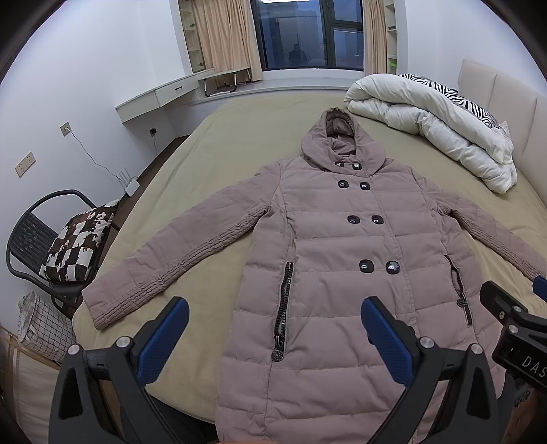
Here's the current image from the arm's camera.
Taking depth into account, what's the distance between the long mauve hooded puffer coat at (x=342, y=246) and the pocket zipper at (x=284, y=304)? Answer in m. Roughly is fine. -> 0.14 m
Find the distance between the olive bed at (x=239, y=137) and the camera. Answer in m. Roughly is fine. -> 0.88 m
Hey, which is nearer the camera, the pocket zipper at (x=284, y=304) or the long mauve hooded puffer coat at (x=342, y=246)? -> the pocket zipper
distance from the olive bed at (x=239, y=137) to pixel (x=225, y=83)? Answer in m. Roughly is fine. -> 2.23 m
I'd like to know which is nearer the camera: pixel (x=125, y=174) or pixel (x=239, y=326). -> pixel (x=239, y=326)
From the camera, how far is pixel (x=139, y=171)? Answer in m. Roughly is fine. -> 1.85 m
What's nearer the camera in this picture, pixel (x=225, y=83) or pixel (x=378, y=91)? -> pixel (x=378, y=91)
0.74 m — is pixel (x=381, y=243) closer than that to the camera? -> yes
